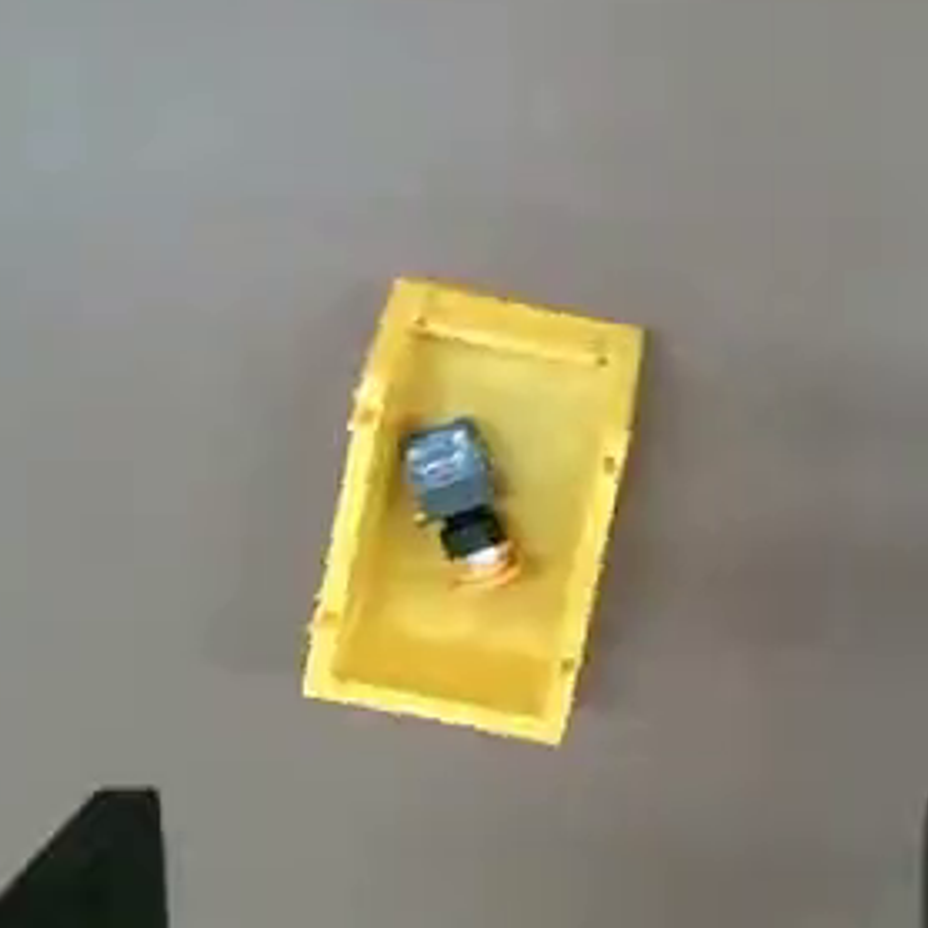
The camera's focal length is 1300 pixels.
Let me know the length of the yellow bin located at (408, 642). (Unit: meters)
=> 0.185 m
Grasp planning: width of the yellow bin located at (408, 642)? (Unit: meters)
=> 0.112 m
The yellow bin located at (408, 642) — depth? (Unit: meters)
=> 0.611 m
